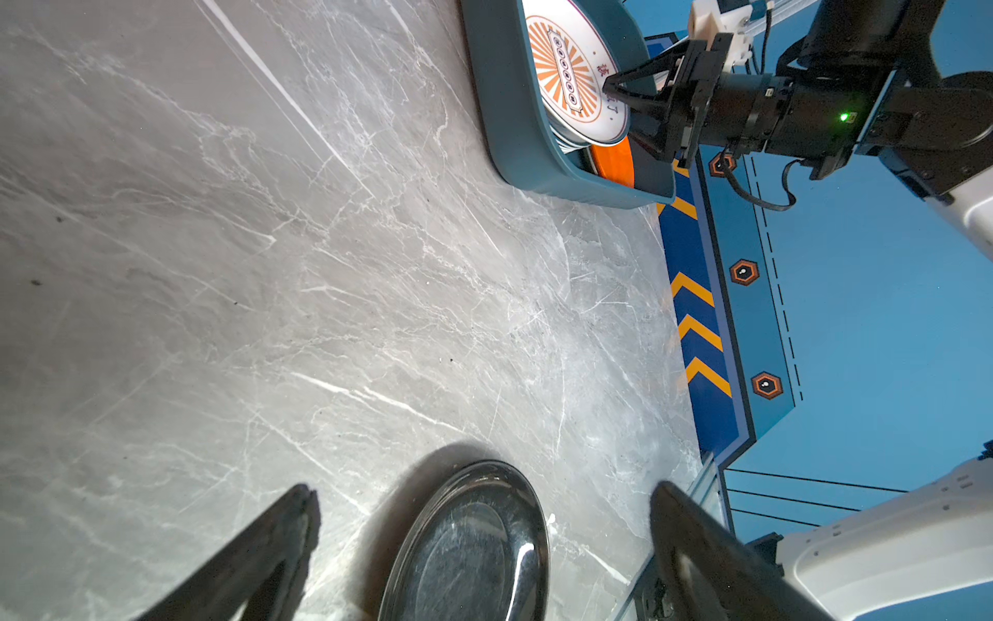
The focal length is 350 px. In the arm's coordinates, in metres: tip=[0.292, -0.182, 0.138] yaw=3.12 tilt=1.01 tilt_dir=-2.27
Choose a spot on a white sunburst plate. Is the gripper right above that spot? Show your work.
White sunburst plate: at (574, 61)
Going straight down, the gripper lands at: (307, 457)
Error right in the picture ≈ 0.209 m
Error up in the picture ≈ 0.357 m
Picture right, in the arm's axes = (cos(yaw), sin(yaw)) = (cos(3.12), sin(3.12)) = (-1.000, 0.022)
Picture up, in the arm's axes = (-sin(yaw), cos(yaw)) = (-0.022, -1.000)
Move = error right · picture right + error up · picture up = 0.209 · (-1.000, 0.022) + 0.357 · (-0.022, -1.000) = (-0.217, -0.352) m
Goal = tip + move = (0.292, -0.182) + (-0.217, -0.352) = (0.075, -0.534) m
Distance to move = √((-0.217)² + (-0.352)²) = 0.414 m
Lined up (within 0.02 m)? 0.414 ≥ 0.02, so no
